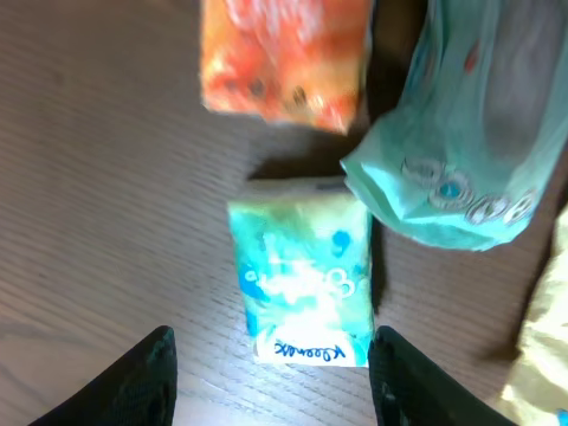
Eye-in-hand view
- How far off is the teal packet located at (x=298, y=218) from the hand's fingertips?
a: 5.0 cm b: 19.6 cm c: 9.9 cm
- a
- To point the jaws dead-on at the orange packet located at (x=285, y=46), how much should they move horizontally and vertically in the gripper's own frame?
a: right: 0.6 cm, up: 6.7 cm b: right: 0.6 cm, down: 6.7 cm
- a
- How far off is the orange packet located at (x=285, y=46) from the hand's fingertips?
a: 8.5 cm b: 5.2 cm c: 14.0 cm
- a
